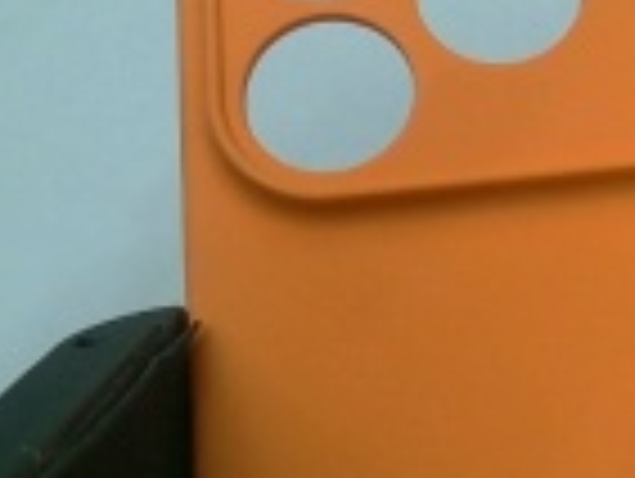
Where along the depth axis is pixel (601, 403), counting from the camera, in centimetres?
8.1
Which lies at the greater depth: pixel (92, 133) or pixel (33, 466)?
pixel (92, 133)
Next, the distance between pixel (24, 299) and pixel (60, 56). Measure in centimetres.
8.2
What distance separates pixel (60, 56) from the camera, in centimetres?
29.9
Identify whichever of pixel (322, 119) and pixel (47, 453) lies farther from the camera.
pixel (322, 119)
From where this photo was taken, how far away is pixel (24, 299), in centimetres?
25.2
